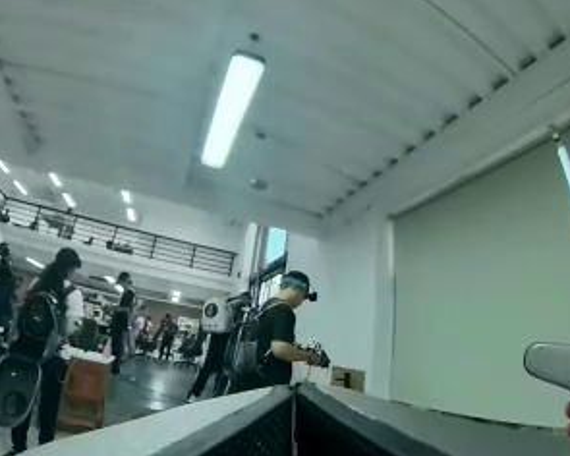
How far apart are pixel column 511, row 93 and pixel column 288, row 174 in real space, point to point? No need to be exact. 211 centimeters.
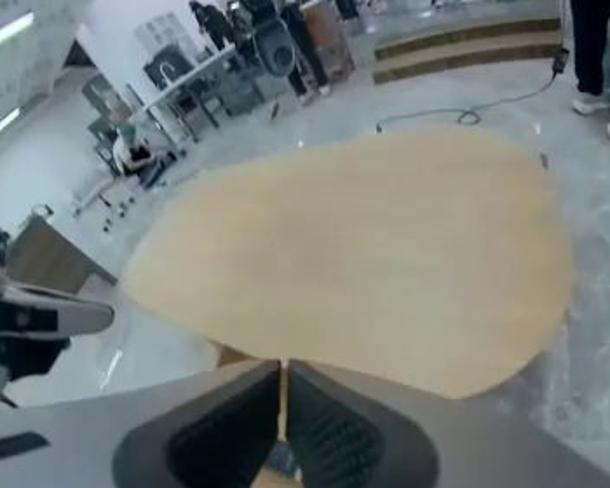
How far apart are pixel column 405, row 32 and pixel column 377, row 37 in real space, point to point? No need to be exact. 27 centimeters.
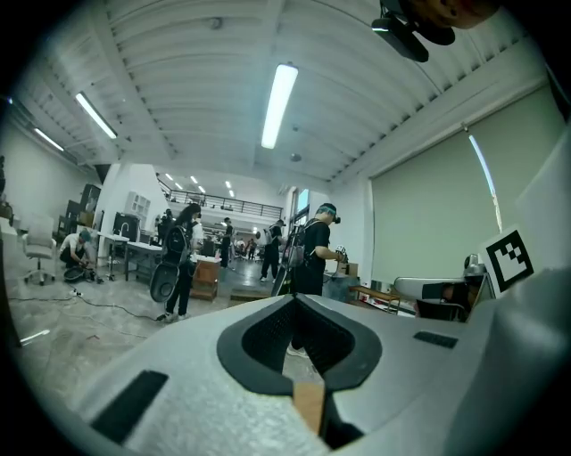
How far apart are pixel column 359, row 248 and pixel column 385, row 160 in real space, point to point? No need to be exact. 146 centimeters.
